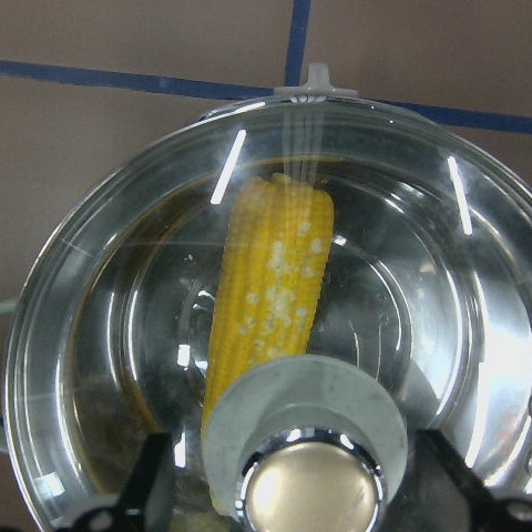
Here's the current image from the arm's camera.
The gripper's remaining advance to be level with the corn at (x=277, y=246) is 8.7 centimetres.
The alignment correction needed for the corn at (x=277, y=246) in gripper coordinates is 0.1 centimetres to the left and 5.7 centimetres up.
